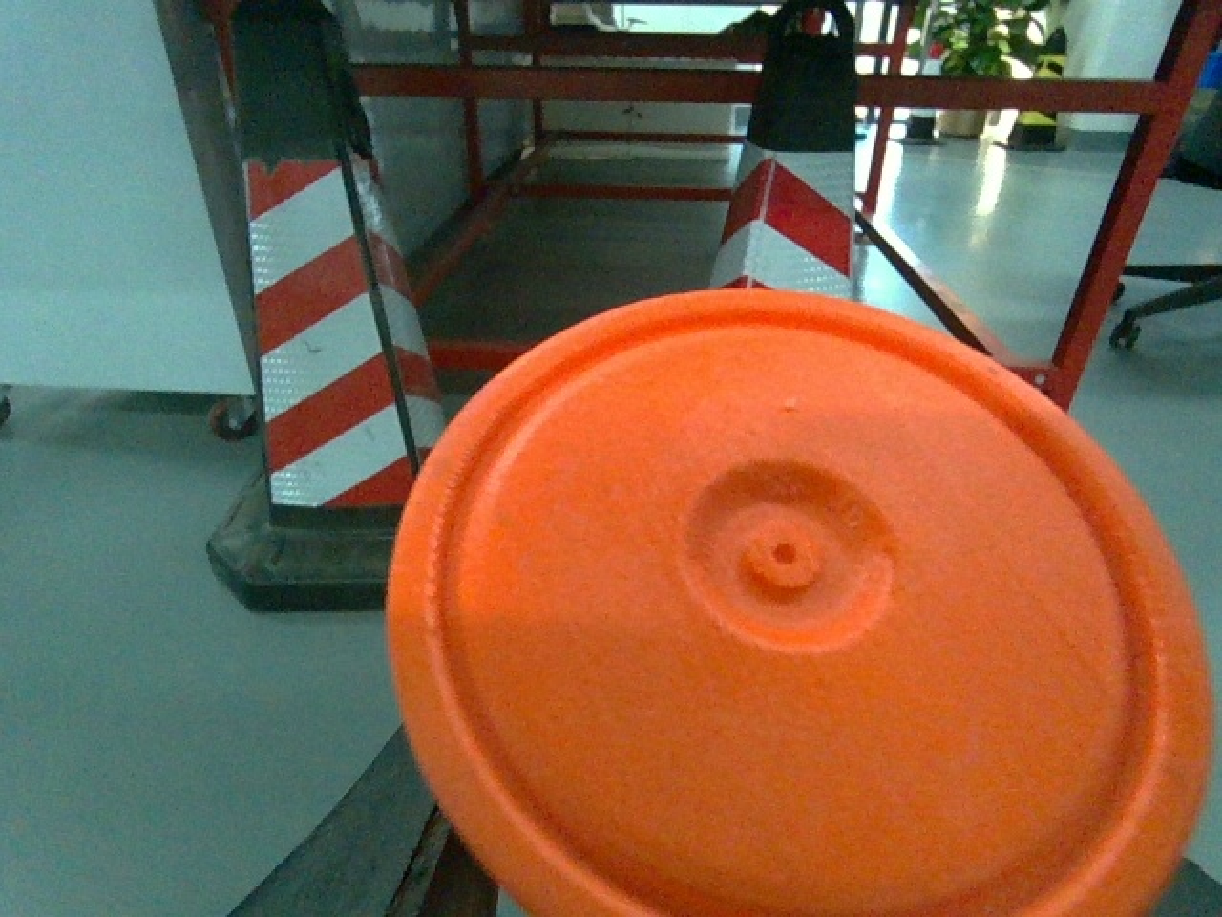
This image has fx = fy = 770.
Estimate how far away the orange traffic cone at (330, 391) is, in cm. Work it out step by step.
Physical size ≈ 60.2 cm
Endpoints: (320, 606), (345, 72)
Apparent size = √((345 - 320)² + (606 - 72)²) = 535 px
Depth = focal length × physical size / apparent size = 770 × 60.2 / 535 = 86.6 cm
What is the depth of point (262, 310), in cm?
84.8
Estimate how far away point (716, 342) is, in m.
0.071
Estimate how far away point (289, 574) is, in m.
0.927
